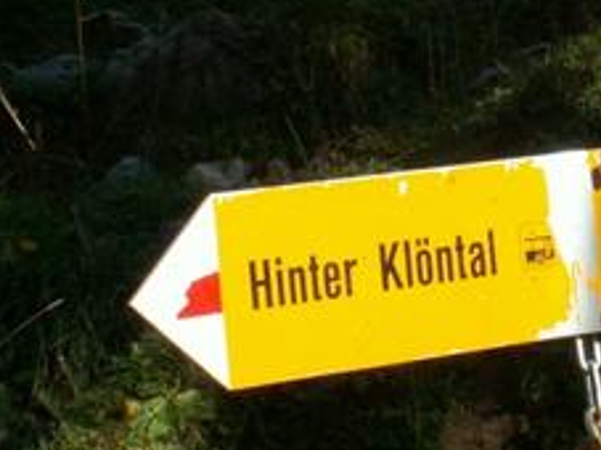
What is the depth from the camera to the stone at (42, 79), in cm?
565.0
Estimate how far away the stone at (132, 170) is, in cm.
530.0
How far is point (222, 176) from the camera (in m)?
5.260
